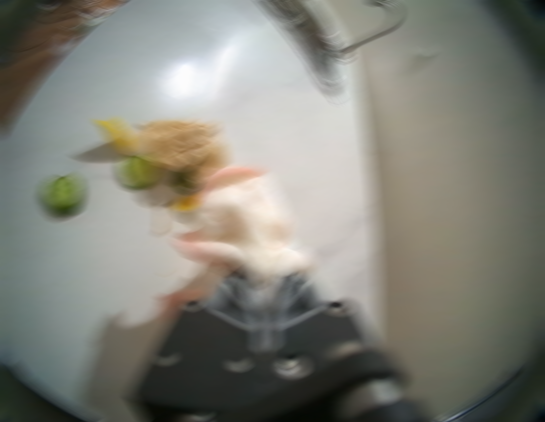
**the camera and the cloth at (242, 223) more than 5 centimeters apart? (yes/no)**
yes

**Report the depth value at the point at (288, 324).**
Measured from the camera, the point at (288, 324) is 6.7 centimeters away.

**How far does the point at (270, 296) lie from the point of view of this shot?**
The point at (270, 296) sits 8.9 centimeters from the camera.

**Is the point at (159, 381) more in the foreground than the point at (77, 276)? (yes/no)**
yes

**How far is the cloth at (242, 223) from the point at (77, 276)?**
Measured point to point, the cloth at (242, 223) and the point at (77, 276) are 13.3 centimeters apart.

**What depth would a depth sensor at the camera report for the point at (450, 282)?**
The camera sees the point at (450, 282) at a depth of 62.4 centimeters.

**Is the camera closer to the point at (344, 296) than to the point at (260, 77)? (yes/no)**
no

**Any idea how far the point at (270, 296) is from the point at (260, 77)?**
A straight line from the point at (270, 296) to the point at (260, 77) would be 36.8 centimeters long.

